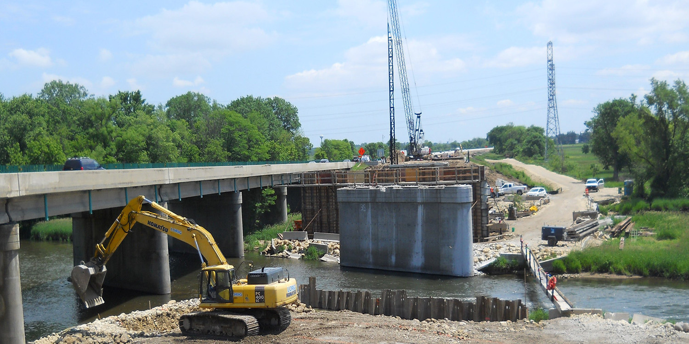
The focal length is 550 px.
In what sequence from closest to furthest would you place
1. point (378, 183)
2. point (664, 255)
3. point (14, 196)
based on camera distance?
point (14, 196), point (664, 255), point (378, 183)

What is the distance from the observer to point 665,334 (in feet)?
56.6

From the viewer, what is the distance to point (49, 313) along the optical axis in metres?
26.4

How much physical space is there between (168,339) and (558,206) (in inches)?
1730

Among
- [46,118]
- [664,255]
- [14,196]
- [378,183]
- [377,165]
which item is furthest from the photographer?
[46,118]

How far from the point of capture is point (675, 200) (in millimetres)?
49625

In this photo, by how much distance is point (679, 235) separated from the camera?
3706cm

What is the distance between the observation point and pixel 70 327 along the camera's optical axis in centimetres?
2191

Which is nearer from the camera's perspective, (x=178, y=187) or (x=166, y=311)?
(x=166, y=311)

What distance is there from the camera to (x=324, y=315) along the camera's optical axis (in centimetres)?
2141

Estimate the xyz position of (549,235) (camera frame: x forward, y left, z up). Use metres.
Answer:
(35.91, -13.50, -4.19)

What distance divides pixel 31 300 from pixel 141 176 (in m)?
9.11

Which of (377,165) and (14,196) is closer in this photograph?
(14,196)

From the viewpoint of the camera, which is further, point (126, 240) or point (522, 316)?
point (126, 240)

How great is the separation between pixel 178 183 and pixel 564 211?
113 feet

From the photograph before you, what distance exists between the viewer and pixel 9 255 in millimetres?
19672

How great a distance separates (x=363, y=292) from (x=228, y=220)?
22.0 m

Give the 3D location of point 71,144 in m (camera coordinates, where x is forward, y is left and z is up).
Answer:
(61.53, 30.74, 3.13)

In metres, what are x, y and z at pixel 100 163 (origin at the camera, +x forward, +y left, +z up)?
(58.56, 26.20, 0.96)

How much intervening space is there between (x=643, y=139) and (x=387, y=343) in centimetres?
4682

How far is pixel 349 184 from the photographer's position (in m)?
39.7

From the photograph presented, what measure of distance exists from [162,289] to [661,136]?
47.4m

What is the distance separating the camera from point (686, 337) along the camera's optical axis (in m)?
17.0
